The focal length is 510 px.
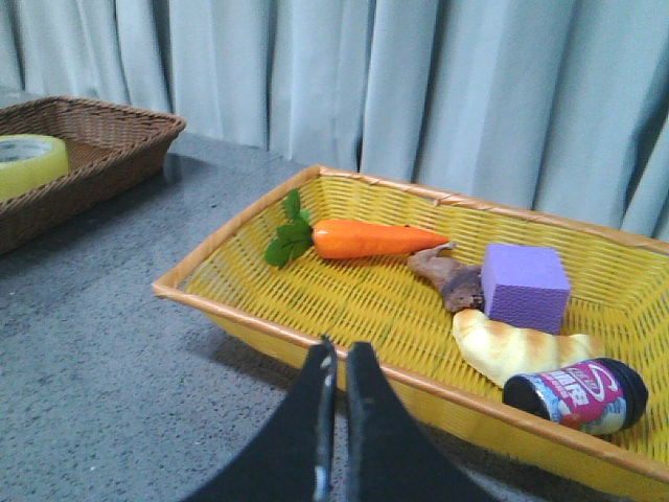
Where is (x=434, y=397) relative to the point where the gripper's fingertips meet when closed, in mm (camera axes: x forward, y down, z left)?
(186, 61, -56)

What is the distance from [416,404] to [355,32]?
488mm

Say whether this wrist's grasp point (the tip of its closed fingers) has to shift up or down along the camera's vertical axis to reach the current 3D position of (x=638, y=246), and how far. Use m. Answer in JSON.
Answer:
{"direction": "up", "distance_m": 0.026}

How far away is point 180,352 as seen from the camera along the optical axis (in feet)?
1.344

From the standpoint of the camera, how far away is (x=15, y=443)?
0.328m

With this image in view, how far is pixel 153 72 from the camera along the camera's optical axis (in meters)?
0.816

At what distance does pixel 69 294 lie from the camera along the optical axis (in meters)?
0.464

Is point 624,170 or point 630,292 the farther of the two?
point 624,170

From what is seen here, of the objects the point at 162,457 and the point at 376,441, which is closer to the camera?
the point at 376,441

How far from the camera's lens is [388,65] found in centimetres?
64.8

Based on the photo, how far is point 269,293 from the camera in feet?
1.545

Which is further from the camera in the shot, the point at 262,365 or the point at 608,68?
the point at 608,68

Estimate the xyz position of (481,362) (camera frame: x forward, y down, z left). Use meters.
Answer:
(0.392, 0.093, -0.109)

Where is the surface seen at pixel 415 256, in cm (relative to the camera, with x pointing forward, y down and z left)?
(50.4, 1.6, -7.6)

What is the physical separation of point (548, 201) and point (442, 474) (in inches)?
26.21

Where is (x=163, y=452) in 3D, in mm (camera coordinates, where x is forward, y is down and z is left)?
(331, 136, 112)

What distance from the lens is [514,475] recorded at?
1.106 feet

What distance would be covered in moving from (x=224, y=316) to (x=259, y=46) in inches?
19.89

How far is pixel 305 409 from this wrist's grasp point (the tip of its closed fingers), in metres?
0.033

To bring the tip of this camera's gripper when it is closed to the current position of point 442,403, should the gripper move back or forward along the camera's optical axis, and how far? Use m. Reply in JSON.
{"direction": "forward", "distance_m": 0.187}

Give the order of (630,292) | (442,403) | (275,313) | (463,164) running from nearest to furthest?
(442,403) < (275,313) < (630,292) < (463,164)

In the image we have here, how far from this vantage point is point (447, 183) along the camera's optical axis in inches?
27.97

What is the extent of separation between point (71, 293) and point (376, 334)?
0.906ft

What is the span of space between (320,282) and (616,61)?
41.2 centimetres

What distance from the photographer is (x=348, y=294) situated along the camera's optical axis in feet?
1.577

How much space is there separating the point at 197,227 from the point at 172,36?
36.0 centimetres

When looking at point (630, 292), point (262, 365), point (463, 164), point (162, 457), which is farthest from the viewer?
point (463, 164)
